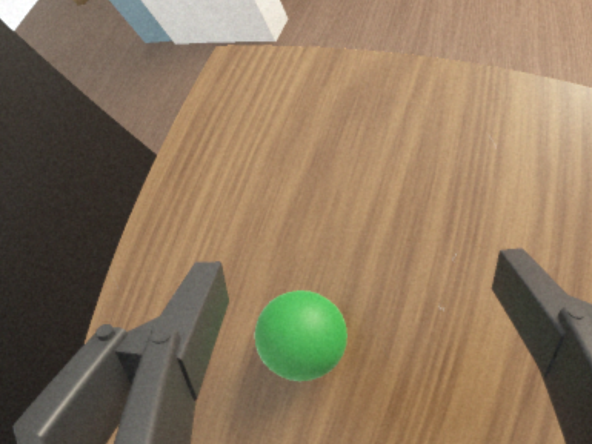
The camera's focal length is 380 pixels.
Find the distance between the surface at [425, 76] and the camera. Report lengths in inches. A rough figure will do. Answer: 9 inches
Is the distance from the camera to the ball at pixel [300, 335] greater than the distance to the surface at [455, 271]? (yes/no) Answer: No
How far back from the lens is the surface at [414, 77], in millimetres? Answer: 223 millimetres
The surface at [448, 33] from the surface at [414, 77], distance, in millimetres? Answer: 1286 millimetres
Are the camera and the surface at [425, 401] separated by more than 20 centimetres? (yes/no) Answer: No
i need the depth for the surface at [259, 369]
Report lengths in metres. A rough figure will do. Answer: 0.19 metres
